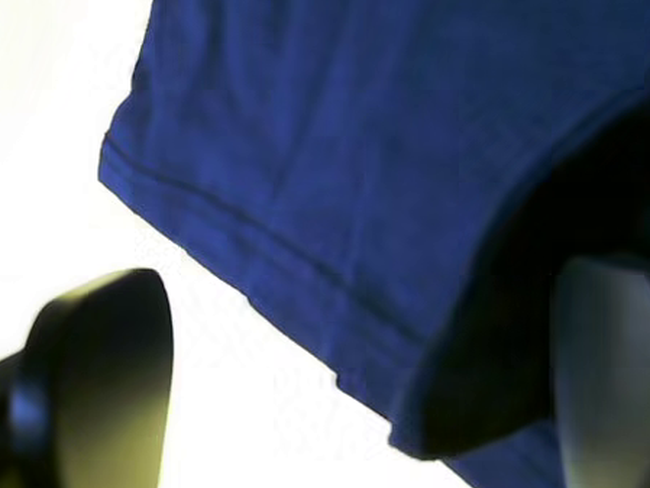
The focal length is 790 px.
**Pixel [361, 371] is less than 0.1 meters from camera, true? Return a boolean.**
False

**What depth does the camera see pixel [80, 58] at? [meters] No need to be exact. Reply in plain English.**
I'd say 0.34 meters.

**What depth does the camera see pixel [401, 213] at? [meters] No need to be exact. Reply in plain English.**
Roughly 0.19 meters from the viewpoint.

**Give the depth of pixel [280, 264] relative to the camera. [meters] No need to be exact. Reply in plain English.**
0.22 meters or so.

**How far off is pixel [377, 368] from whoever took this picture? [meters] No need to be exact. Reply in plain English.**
Roughly 0.19 meters.

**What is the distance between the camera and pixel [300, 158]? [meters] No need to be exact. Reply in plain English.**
0.22 meters.

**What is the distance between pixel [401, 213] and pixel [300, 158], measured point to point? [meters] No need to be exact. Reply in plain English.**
Estimated: 0.04 meters.

